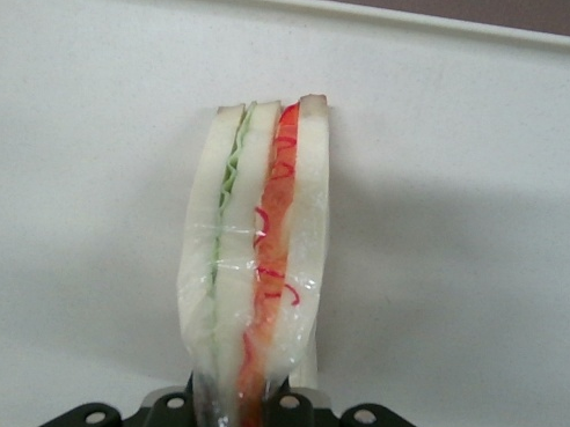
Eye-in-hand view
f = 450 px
- the sandwich at pixel column 260, row 252 z-depth: 13.2cm
- point-to-point distance the tray at pixel column 486, row 229–the point at column 352, row 256: 6.1cm
- the tray at pixel column 486, row 229 depth (from camera): 20.5cm
- camera range to the point at column 65, row 358: 23.5cm
- the point at column 407, row 295 distance from the point at column 389, row 388: 5.1cm
